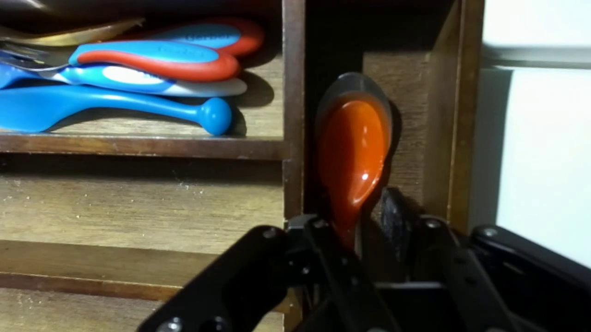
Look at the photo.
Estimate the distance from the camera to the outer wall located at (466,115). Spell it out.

One hundred thirty-five millimetres

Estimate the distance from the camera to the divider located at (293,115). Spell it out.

One hundred forty-three millimetres

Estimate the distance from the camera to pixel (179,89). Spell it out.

One hundred seventy-seven millimetres

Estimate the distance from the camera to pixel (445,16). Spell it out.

One hundred fifty-one millimetres

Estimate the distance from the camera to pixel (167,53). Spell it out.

One hundred sixty-three millimetres

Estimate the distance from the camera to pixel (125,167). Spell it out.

Two hundred two millimetres

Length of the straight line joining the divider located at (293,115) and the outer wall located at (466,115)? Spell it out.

Seventy millimetres

